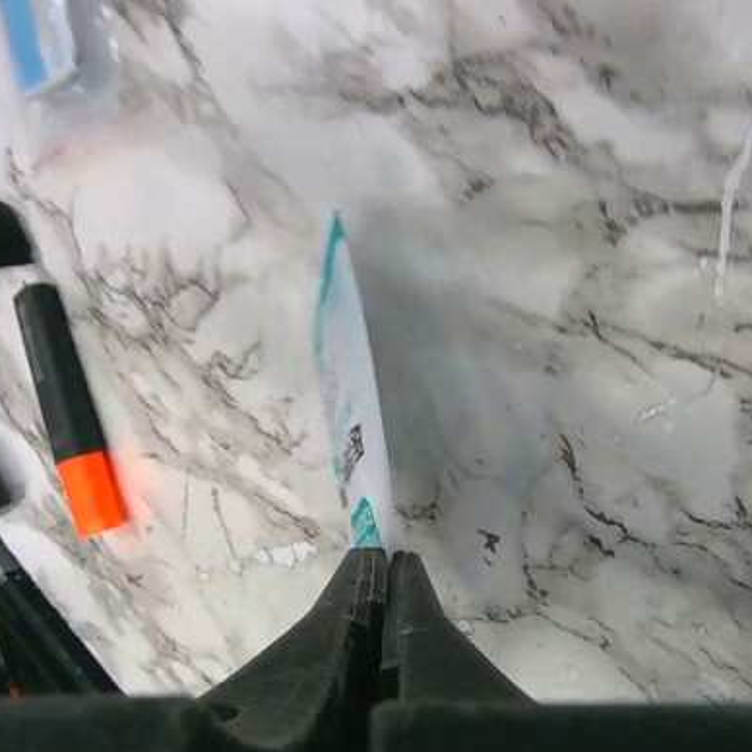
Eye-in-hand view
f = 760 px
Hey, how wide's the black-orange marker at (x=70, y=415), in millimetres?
21 millimetres
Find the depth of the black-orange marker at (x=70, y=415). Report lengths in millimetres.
307 millimetres
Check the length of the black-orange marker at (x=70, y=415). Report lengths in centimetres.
10.4 centimetres
